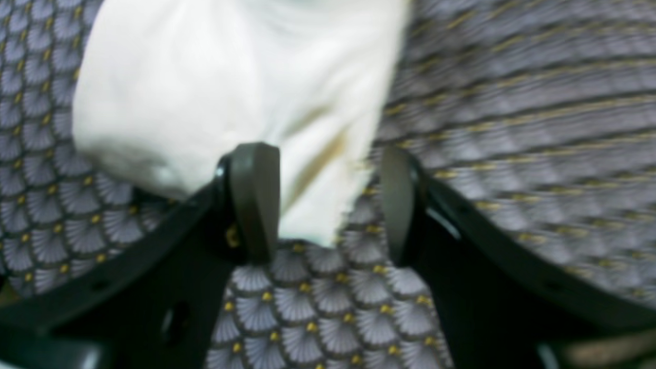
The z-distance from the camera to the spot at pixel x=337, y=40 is 195 millimeters.
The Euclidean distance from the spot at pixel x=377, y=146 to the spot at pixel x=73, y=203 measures 220 millimeters.
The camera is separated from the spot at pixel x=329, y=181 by 186 millimeters.
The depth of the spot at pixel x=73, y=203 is 205 millimeters.
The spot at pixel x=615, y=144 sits 202 millimeters from the camera.
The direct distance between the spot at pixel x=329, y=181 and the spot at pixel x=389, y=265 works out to 72 millimeters.
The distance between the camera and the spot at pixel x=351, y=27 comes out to 197 millimeters.
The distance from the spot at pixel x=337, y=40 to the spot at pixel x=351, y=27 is 14 millimeters.
